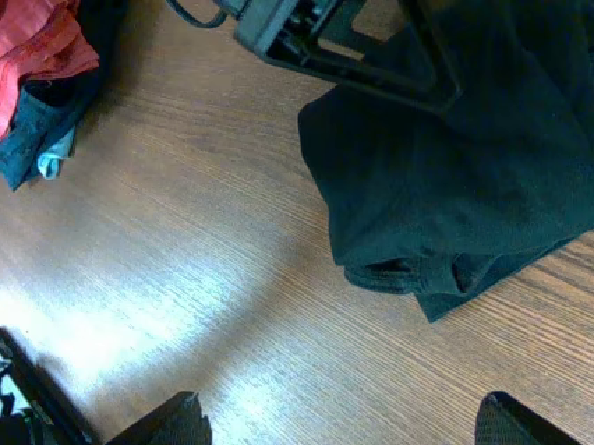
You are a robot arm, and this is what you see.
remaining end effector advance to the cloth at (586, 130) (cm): 12.4
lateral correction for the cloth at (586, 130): right
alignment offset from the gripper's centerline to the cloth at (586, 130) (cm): right: 10.5, then up: 3.8
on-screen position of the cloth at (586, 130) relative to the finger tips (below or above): above
